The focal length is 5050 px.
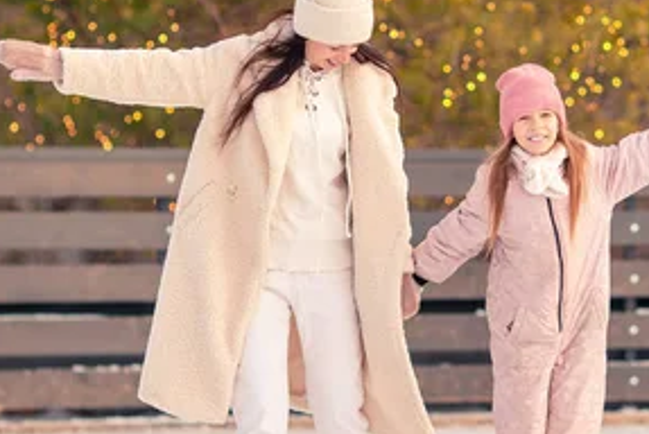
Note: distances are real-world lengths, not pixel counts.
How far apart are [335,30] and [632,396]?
9821 millimetres

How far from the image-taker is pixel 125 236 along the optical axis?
74.0ft

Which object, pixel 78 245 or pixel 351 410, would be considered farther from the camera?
pixel 78 245

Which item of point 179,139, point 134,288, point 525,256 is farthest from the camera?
point 179,139

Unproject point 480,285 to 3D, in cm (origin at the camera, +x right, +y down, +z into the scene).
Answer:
(71, 31, 2300)

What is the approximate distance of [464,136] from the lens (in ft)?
98.7

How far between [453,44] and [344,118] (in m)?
15.8

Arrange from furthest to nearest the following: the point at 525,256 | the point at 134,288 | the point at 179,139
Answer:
1. the point at 179,139
2. the point at 134,288
3. the point at 525,256

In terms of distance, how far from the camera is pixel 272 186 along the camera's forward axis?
13.3m

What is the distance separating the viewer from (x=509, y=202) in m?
13.2

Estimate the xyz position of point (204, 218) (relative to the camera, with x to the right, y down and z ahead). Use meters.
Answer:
(-0.32, 0.00, 13.38)

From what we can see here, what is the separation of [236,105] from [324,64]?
274mm

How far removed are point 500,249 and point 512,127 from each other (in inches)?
12.7

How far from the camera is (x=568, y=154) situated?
13.2 m

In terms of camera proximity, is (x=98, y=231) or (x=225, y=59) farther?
(x=98, y=231)

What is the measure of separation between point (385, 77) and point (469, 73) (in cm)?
1622

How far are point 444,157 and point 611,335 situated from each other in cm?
113

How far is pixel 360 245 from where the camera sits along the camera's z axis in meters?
13.4

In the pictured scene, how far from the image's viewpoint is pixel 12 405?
22.2 metres

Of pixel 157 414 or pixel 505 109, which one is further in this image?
pixel 157 414

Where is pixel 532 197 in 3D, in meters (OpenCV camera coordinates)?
(0.54, -0.05, 13.18)

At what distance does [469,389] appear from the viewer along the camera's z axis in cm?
2280

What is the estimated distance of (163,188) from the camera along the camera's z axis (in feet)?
74.2
